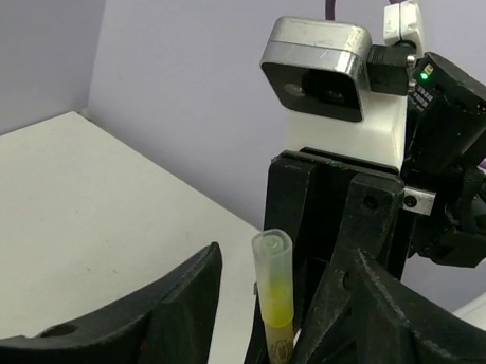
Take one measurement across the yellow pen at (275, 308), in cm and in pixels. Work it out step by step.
Real size ~ 1.2 cm
Endpoints: (260, 309), (292, 308)
Size in pixels = sqrt((292 - 260)**2 + (309 - 308)**2) = 32 px
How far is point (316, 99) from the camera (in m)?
0.18
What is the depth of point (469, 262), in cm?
29.9
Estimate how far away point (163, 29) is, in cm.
75.4
